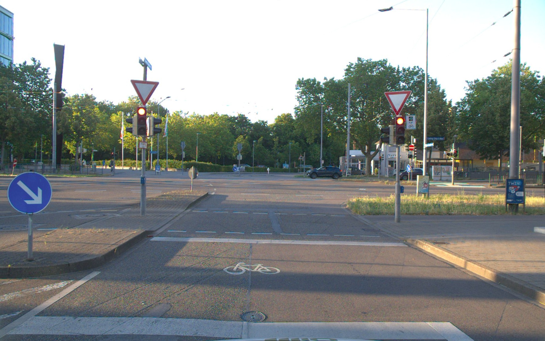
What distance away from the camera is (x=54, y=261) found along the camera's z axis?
22.1ft

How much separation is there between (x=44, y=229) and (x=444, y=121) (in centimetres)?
5601

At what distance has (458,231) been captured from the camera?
37.9 feet

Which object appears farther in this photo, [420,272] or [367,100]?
[367,100]

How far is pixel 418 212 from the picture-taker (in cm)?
1659

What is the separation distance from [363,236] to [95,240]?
609cm

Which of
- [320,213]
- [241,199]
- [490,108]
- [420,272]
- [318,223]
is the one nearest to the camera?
[420,272]

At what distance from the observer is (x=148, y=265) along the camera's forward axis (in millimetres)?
7264

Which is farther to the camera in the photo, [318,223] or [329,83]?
[329,83]

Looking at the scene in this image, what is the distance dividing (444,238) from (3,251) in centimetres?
859

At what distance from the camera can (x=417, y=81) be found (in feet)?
222

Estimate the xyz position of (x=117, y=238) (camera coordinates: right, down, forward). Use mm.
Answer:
(-3104, 1317, 8935)

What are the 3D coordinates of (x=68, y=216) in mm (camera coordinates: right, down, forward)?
(-6351, 1413, 13940)

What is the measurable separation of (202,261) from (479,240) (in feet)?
19.7

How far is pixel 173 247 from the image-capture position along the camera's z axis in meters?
8.98

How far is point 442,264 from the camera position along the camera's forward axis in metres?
7.87

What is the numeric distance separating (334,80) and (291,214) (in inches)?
2471

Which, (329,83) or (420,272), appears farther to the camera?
(329,83)

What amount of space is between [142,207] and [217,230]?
5739 mm

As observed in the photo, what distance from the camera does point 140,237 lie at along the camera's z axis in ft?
31.3

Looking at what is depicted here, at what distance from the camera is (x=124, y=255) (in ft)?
26.5

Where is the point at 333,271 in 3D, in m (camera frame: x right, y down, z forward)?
(0.87, 1.54, 7.14)

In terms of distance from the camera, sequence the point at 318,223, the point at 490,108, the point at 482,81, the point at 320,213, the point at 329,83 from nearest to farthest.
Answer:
the point at 318,223
the point at 320,213
the point at 490,108
the point at 329,83
the point at 482,81
